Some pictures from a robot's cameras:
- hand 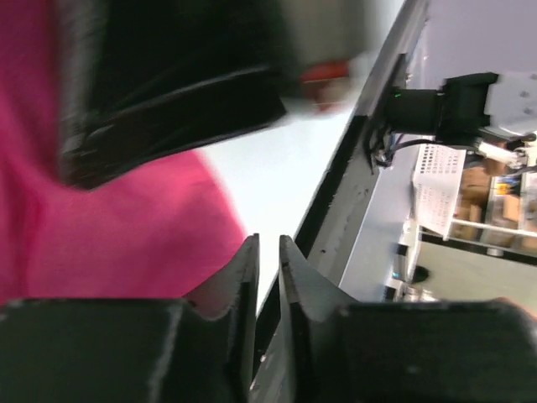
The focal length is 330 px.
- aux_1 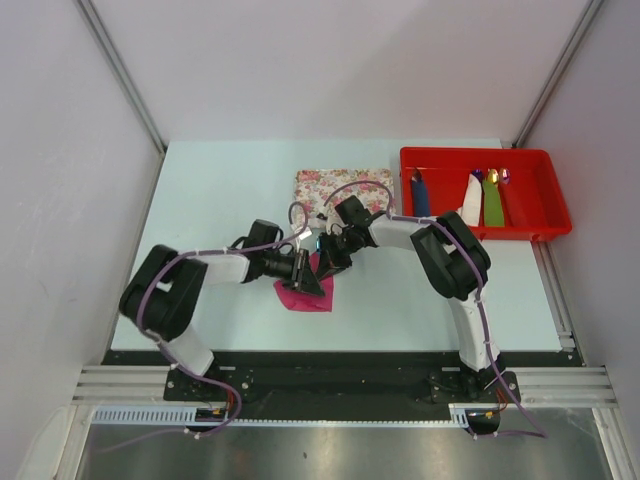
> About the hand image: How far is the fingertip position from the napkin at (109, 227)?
67 mm
